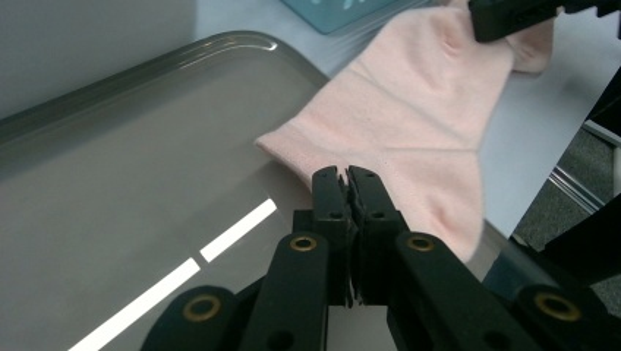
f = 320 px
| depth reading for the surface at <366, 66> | 0.178 m. |
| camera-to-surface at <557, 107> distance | 0.214 m. |
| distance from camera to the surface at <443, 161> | 0.140 m. |
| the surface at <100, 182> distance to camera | 0.127 m. |
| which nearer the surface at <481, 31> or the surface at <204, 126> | The surface at <204, 126>. |
